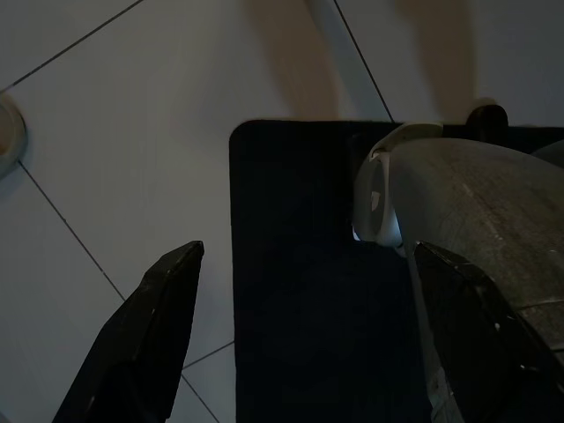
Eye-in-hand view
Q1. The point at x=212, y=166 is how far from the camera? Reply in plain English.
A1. Along the camera's viewing axis, the point at x=212, y=166 is 59.4 cm out.

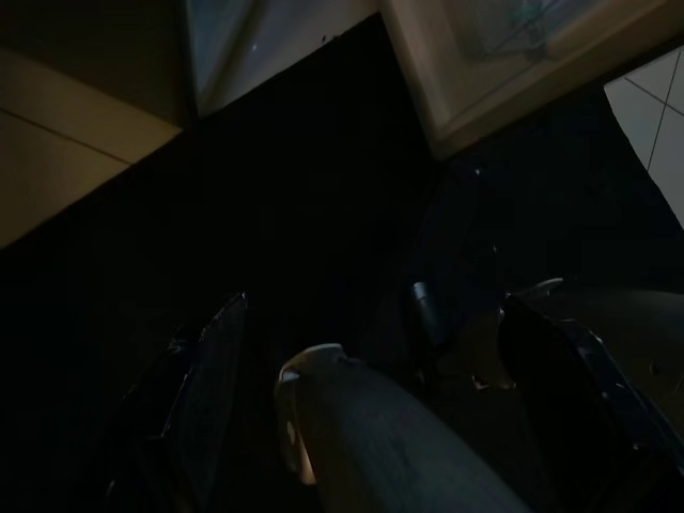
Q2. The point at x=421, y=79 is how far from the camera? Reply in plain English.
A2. Along the camera's viewing axis, the point at x=421, y=79 is 65.9 cm out.

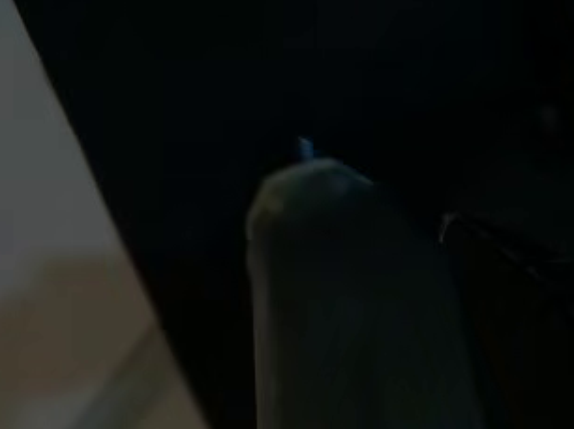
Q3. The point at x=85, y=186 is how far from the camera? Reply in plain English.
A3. Along the camera's viewing axis, the point at x=85, y=186 is 59.9 cm out.

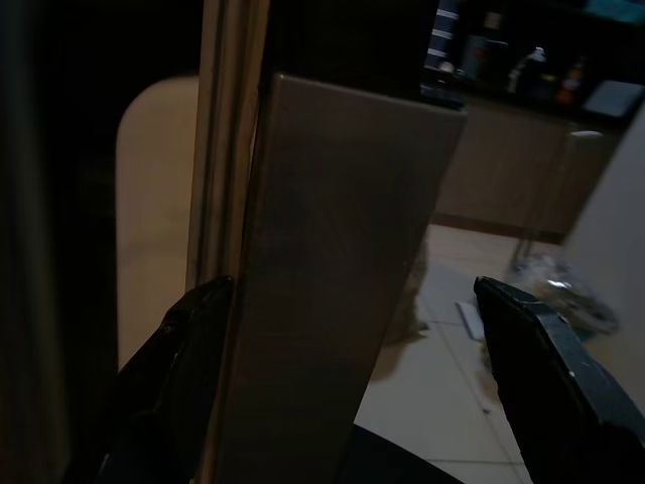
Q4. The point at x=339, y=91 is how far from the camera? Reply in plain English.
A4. Along the camera's viewing axis, the point at x=339, y=91 is 8.4 cm out.

